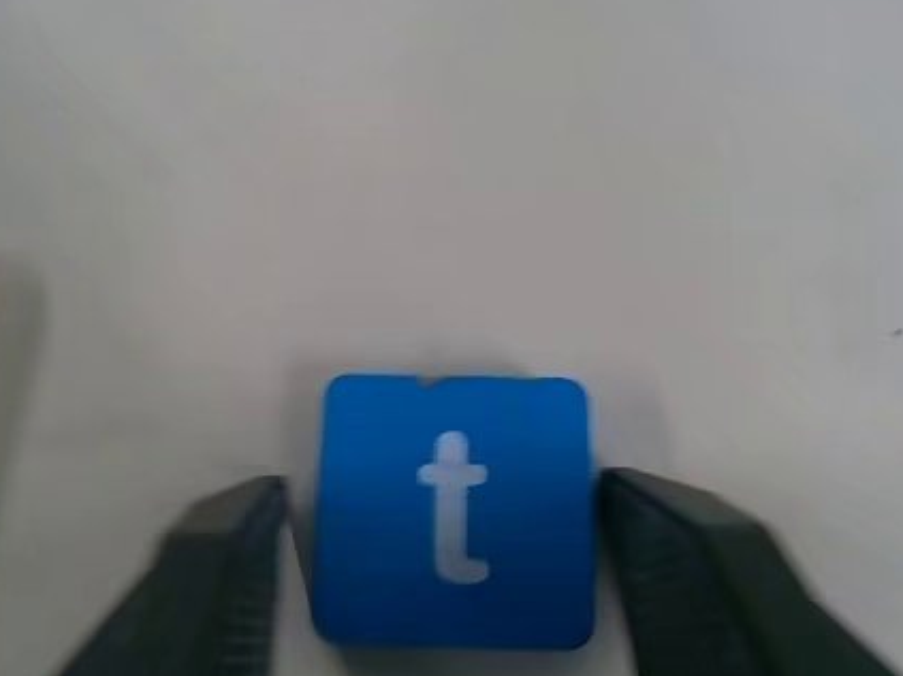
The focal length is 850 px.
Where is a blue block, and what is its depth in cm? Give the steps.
Location: (455, 542)
Opposite edges: (316, 510), (591, 514)
Apparent size = sqrt((591 - 316)**2 + (514 - 510)**2) = 275 px
Actual size ~ 3.2 cm
Distance = focal length * actual size / apparent size = 850 * 3.2 / 275 = 9.9 cm
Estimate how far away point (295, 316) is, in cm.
11.2
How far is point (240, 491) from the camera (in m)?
0.092
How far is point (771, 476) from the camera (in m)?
0.104
